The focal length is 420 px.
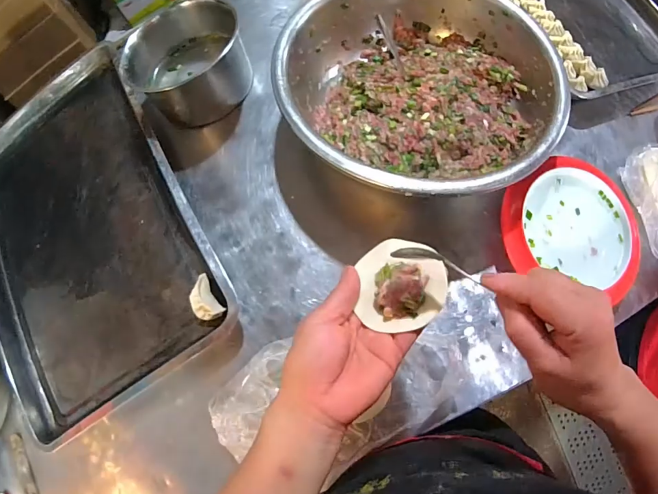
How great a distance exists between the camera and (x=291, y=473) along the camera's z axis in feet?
0.851

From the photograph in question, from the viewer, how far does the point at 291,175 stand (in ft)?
2.104

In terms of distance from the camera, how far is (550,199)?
469mm

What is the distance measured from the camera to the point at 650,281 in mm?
465

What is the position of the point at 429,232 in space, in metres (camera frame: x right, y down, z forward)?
(0.133, -0.021, 0.550)

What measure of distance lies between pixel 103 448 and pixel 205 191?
1.275 ft

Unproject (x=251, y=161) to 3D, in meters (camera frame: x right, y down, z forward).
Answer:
(-0.104, -0.118, 0.558)

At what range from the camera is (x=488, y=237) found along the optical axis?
0.520 metres

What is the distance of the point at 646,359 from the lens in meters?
0.545

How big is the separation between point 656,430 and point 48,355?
2.412 ft

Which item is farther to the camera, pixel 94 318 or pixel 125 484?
pixel 94 318

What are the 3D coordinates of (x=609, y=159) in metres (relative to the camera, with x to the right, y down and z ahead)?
(0.405, -0.141, 0.507)

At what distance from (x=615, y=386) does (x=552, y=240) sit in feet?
0.917

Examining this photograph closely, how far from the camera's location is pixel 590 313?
0.211 metres

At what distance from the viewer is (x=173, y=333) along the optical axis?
1.669 ft

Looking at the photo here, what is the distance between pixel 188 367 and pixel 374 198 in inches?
13.21

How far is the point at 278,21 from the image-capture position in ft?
2.029

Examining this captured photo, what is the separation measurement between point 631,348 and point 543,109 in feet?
1.527

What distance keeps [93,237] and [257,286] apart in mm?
285
